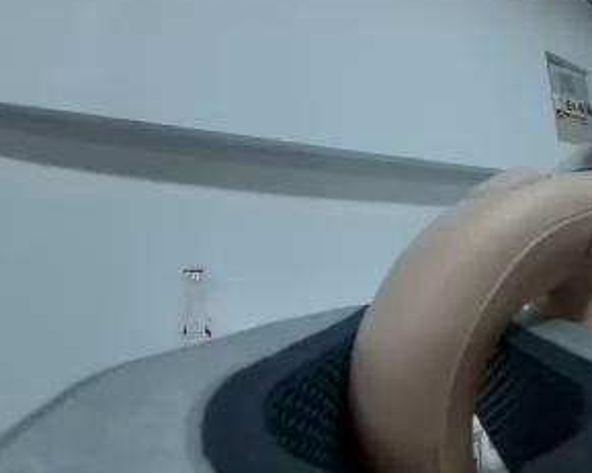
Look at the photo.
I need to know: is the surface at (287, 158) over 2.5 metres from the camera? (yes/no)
no
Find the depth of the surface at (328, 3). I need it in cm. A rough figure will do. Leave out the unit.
98
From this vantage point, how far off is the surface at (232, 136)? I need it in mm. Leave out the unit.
984
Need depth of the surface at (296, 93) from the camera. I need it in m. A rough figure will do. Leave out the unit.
0.97
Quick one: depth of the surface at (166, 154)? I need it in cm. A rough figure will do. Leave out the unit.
109
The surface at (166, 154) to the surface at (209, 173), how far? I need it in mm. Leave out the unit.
163
